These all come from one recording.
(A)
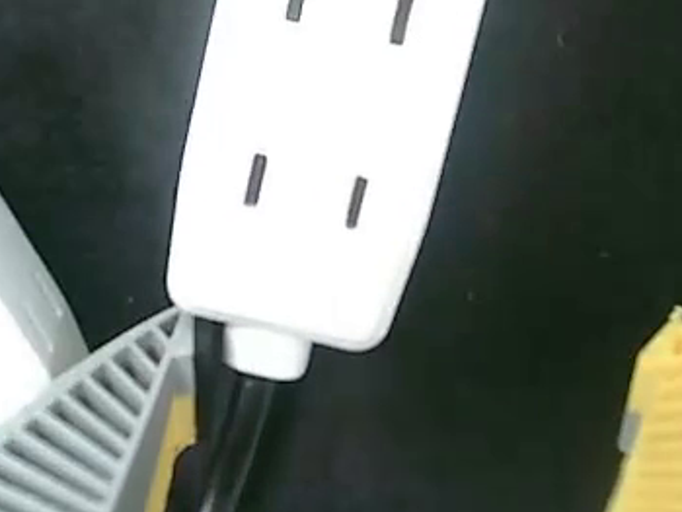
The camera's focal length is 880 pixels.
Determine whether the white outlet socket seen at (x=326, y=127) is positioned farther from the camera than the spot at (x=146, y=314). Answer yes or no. no
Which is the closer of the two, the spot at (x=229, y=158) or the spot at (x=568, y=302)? the spot at (x=229, y=158)
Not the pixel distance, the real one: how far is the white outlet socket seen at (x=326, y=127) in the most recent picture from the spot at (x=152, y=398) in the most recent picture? 1.5 in
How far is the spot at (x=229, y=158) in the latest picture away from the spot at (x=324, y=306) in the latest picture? 0.8 in
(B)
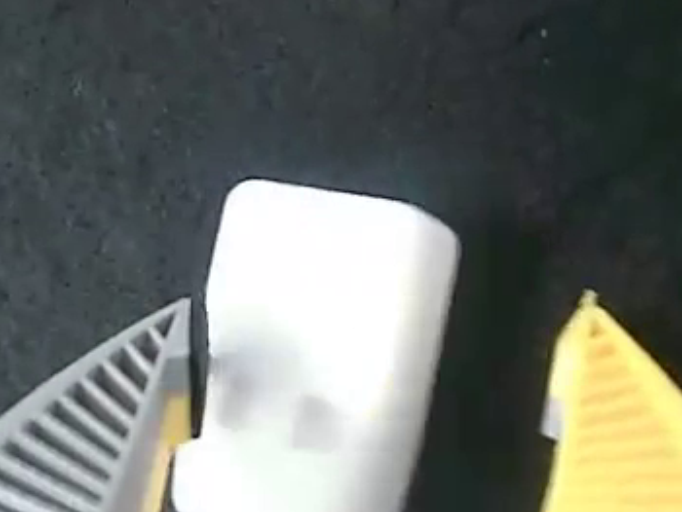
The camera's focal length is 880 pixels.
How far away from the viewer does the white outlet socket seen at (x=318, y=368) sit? 4.6 in
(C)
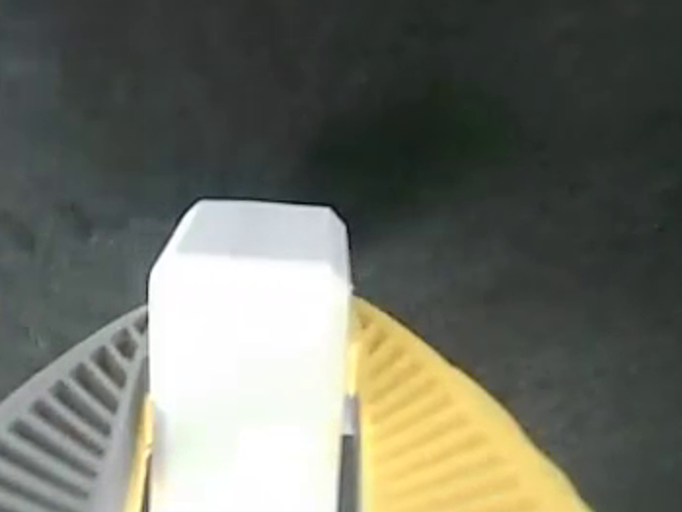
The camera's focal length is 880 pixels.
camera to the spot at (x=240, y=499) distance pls 4.4 in
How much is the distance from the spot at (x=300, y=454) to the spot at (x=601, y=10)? 2.8 in
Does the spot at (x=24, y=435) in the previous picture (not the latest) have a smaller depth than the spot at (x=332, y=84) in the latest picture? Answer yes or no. yes
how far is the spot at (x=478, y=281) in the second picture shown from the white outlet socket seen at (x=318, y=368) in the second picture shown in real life 1.3 in
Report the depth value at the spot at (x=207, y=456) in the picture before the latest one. 4.6 in
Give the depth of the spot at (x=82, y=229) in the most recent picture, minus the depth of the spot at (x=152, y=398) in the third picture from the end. 1.4 in
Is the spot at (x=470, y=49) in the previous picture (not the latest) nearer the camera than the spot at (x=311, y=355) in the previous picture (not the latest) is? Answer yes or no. no
